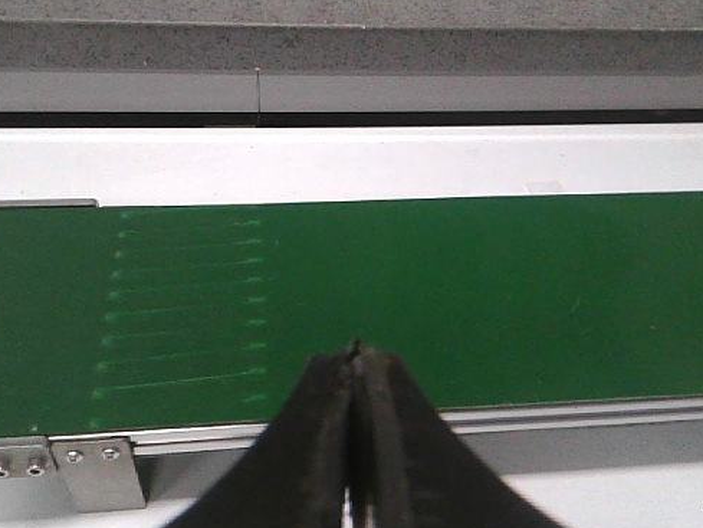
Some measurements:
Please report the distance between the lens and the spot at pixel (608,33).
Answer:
Approximately 21.7 in.
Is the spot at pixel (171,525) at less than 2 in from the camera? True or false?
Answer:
False.
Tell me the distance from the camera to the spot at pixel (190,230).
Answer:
Approximately 16.0 in.
